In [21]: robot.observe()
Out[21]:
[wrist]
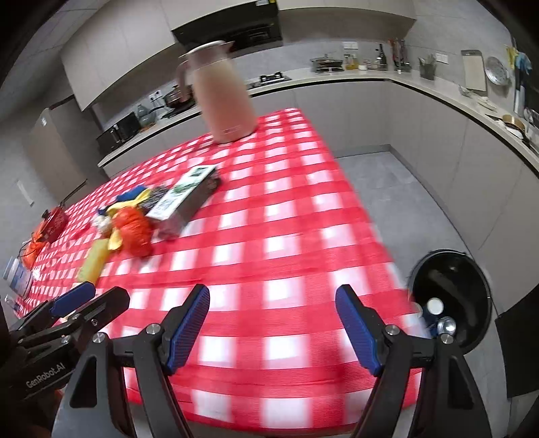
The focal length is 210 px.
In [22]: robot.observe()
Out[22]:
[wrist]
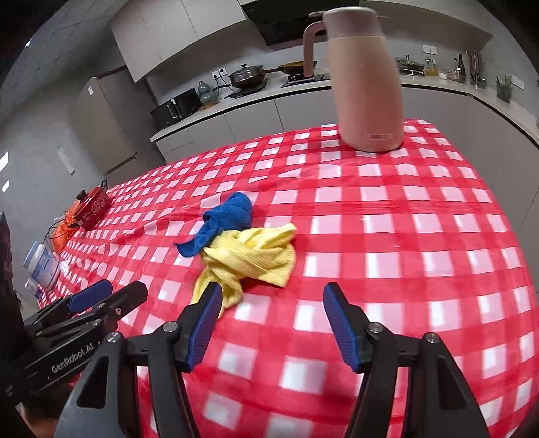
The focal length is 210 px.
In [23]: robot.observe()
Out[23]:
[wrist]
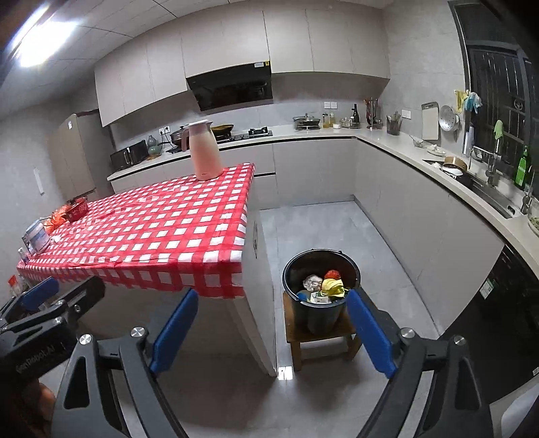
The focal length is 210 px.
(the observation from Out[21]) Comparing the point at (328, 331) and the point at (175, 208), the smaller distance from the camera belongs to the point at (328, 331).
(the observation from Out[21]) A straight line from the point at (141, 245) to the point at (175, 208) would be 7.2 centimeters long.
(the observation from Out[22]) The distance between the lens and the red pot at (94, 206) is 52.4 centimeters.
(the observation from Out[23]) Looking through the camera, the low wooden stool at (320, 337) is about 67.2 centimeters away.
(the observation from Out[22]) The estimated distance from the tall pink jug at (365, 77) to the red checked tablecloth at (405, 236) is 23.5 centimeters.
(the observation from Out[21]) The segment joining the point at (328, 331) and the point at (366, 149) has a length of 203.4 centimeters.
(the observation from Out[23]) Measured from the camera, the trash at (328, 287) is 64.2 centimeters away.
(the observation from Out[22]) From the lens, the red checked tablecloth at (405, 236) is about 19.5 centimeters away.
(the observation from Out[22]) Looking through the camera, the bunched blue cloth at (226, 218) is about 23.8 centimeters away.
